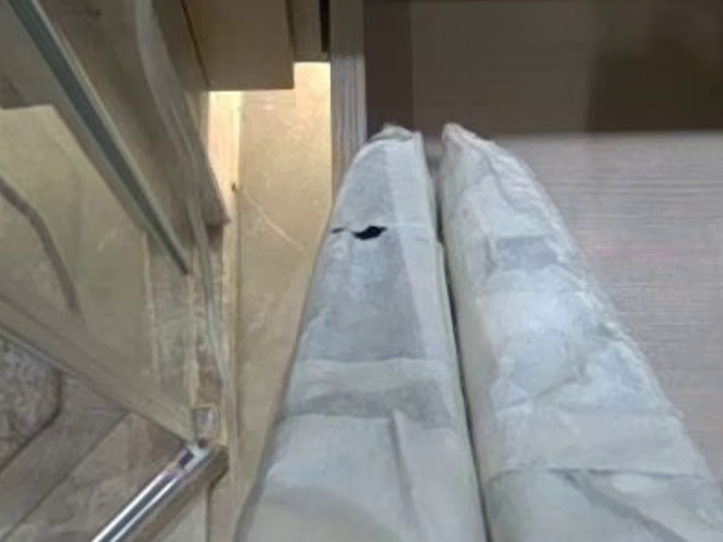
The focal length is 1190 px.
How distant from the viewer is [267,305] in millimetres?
965

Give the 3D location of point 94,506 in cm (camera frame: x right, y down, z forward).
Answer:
(-20.2, 17.7, 89.2)

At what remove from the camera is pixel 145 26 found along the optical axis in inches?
22.18

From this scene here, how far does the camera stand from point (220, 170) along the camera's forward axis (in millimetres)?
850

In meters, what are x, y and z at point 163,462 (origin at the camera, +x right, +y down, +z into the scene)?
(-0.151, 0.146, 0.899)

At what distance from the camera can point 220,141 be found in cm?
85.6

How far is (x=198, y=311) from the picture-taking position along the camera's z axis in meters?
0.926

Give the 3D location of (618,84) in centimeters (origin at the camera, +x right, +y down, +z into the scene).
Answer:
(15.6, -11.3, 73.6)

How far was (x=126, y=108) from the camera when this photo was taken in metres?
0.645

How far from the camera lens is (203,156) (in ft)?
2.532

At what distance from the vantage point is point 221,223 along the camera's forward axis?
36.38 inches

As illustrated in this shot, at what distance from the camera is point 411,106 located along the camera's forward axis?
726 mm
